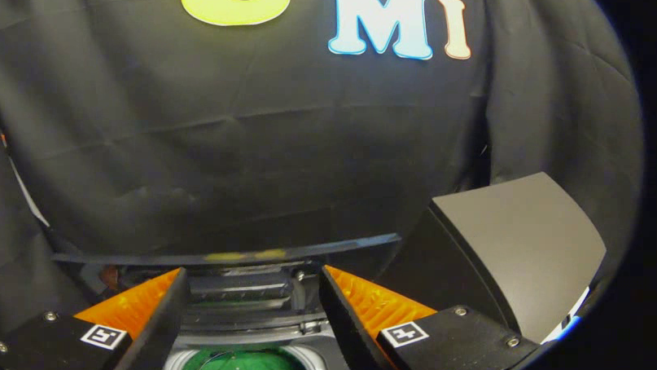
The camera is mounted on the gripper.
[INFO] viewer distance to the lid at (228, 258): 220 mm.
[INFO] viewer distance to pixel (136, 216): 567 mm.
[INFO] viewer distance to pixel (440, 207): 328 mm.
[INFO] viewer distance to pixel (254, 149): 674 mm.
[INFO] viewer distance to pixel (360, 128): 785 mm.
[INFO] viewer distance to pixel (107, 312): 72 mm.
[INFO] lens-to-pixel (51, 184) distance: 364 mm.
